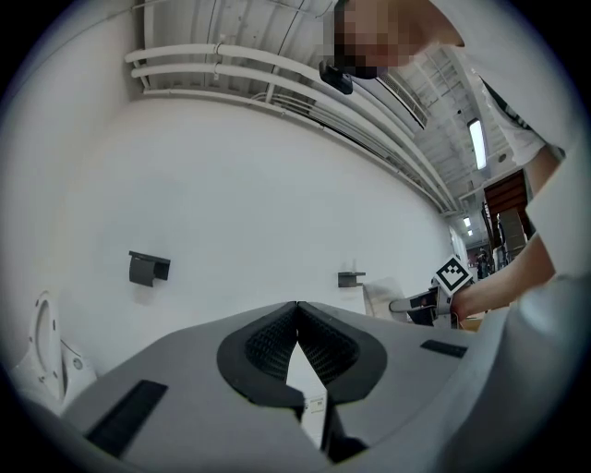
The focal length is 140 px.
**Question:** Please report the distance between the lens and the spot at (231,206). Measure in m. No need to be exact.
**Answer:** 0.83

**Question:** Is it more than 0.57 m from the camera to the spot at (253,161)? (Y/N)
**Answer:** Y

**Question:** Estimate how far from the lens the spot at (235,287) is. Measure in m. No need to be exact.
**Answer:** 0.71

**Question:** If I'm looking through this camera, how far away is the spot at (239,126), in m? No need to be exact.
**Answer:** 1.05

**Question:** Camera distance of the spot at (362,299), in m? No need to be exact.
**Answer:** 1.02

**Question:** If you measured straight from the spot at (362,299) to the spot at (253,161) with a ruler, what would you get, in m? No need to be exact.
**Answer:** 1.43

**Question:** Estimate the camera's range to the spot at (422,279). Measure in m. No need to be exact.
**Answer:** 1.58

